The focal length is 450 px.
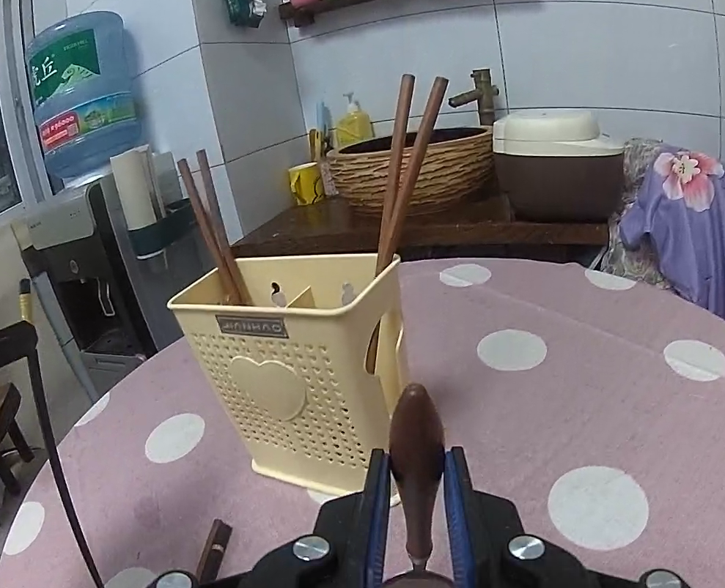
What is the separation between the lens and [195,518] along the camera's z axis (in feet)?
0.999

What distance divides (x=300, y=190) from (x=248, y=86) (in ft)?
1.072

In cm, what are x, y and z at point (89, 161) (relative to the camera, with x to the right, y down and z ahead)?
(-64.2, -32.4, 88.1)

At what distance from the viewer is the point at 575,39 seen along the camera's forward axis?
0.936 m

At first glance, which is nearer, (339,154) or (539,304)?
(539,304)

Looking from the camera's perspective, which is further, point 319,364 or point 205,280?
point 205,280

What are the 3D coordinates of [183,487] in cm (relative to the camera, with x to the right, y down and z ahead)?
(-15.7, 15.9, 33.8)

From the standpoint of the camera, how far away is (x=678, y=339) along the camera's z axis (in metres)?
0.369

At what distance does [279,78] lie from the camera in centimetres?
117.6

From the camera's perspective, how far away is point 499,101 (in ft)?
3.575

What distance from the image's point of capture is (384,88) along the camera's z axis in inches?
46.54

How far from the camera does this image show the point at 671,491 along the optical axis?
0.742ft

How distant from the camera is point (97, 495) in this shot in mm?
344

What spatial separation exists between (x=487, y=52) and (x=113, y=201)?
974 millimetres

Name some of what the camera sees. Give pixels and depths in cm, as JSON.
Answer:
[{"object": "wooden-handled spoon", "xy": [416, 452], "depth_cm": 11.7}]

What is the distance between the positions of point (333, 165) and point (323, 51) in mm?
514

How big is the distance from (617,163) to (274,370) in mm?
672
